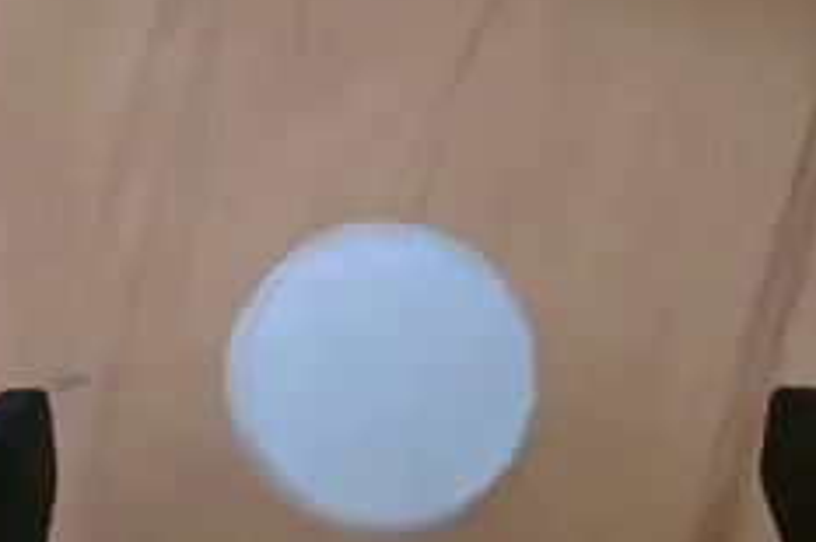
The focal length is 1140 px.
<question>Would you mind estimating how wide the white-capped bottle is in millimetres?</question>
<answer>28 mm.</answer>
